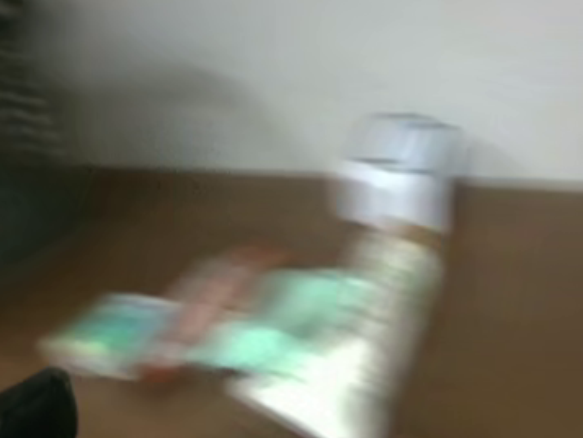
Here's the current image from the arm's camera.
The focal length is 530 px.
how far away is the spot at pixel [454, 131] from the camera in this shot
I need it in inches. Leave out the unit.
24.4
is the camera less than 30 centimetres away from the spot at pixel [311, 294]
No.
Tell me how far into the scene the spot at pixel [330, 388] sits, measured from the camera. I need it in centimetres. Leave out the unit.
32.7
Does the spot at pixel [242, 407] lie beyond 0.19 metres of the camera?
Yes.
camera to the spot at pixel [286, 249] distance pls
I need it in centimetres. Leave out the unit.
54.5
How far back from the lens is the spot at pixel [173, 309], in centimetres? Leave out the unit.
45.1
